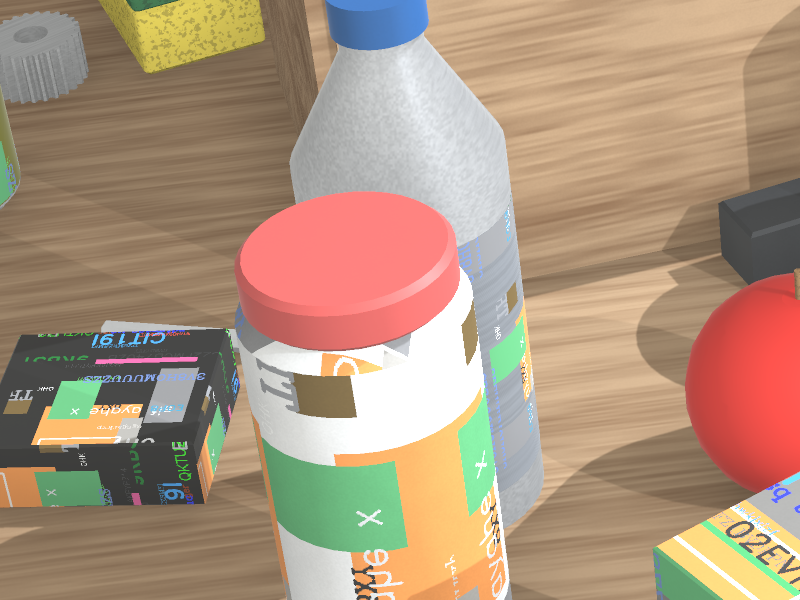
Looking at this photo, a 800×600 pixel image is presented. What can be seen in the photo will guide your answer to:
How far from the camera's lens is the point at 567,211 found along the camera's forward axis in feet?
3.222

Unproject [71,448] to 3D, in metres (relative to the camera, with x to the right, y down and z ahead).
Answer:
(-0.110, 0.050, 0.896)

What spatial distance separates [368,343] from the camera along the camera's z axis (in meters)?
0.729

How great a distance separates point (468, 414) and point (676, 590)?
0.086 m

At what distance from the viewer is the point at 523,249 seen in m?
0.987

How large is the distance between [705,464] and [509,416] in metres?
0.077

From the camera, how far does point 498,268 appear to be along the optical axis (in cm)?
82.6

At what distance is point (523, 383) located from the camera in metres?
0.857

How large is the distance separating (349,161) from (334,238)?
53mm

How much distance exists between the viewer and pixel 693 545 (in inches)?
27.92

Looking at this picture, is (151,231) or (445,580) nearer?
(445,580)

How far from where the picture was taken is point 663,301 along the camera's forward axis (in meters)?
0.971

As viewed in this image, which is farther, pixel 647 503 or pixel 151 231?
pixel 151 231

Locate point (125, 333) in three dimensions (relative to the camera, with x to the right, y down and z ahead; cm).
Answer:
(-9.7, 1.2, 94.8)

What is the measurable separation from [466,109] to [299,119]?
26.9cm

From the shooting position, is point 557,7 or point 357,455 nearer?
point 357,455

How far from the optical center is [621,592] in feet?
2.753
